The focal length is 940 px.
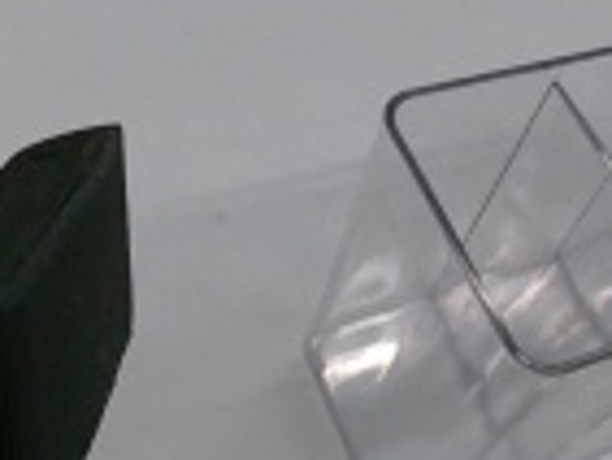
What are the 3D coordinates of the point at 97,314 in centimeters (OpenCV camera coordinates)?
(-2.0, 0.8, 9.2)

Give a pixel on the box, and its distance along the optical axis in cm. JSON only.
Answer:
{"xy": [549, 297], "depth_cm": 27.5}

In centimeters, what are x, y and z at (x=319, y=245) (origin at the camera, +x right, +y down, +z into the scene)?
(0.4, 0.4, 27.8)

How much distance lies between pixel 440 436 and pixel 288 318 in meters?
0.07

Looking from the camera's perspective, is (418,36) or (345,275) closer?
(345,275)

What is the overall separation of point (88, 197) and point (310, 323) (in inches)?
6.99

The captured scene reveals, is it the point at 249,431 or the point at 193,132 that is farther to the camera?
the point at 193,132

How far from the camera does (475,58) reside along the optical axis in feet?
1.07

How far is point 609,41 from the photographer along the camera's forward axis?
342 millimetres

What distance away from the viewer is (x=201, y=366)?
0.25 meters

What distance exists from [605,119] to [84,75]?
0.16m

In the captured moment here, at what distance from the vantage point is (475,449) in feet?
0.63

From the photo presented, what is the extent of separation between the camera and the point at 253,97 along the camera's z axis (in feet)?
0.99

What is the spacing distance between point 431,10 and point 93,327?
0.27m

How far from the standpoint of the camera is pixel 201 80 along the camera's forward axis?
0.996ft

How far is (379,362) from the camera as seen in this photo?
22.4cm

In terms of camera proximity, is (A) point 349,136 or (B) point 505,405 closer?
(B) point 505,405

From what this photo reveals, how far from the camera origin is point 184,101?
298 mm
